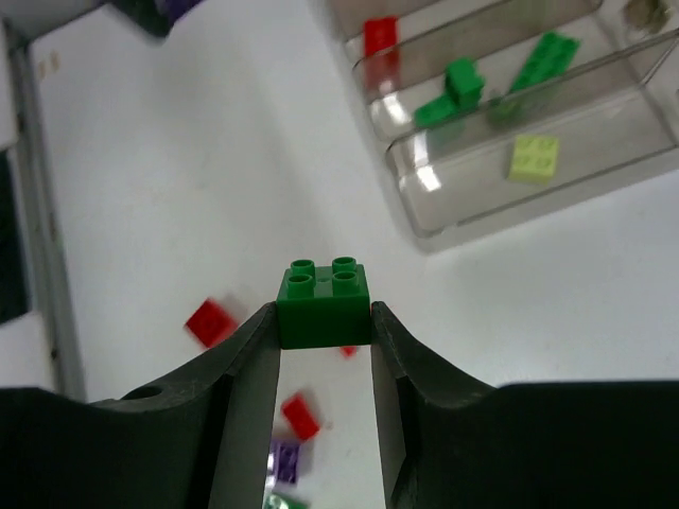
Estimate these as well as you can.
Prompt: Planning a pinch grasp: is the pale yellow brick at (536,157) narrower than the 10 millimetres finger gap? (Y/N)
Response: N

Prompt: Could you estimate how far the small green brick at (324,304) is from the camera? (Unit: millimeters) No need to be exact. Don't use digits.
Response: One hundred forty-one millimetres

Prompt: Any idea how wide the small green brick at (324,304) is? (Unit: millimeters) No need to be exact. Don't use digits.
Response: Thirty-one millimetres

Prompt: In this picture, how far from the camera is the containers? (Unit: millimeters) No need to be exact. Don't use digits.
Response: Three hundred thirty-nine millimetres

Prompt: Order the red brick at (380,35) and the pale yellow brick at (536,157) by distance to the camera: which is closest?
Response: The pale yellow brick

